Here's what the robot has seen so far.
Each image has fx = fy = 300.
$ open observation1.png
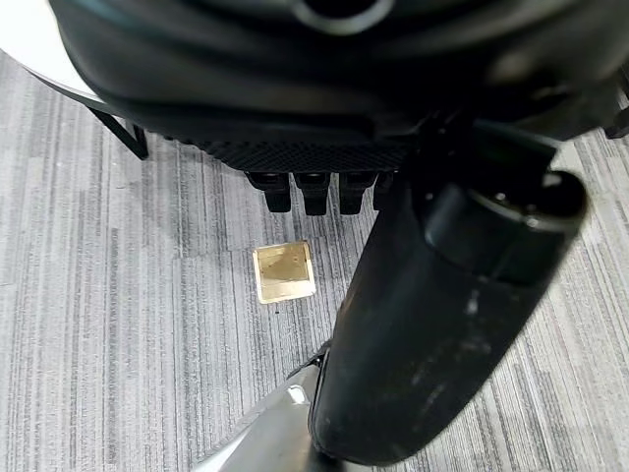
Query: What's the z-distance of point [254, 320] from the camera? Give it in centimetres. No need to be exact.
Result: 60
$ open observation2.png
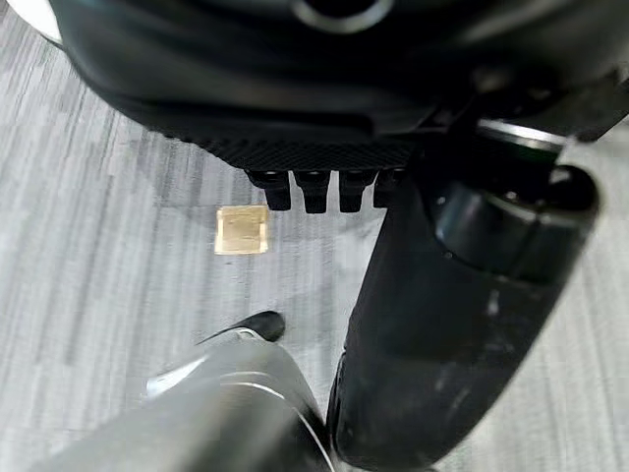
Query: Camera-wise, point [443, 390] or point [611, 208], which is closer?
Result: point [443, 390]
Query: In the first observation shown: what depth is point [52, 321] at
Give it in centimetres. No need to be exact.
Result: 58
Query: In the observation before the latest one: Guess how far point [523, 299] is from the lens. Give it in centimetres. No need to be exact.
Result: 5
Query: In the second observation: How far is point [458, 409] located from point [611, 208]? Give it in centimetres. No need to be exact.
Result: 85
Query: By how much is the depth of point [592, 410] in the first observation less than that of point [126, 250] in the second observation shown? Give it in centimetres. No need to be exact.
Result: 12
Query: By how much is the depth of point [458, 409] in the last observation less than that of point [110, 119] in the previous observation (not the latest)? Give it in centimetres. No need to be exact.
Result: 52
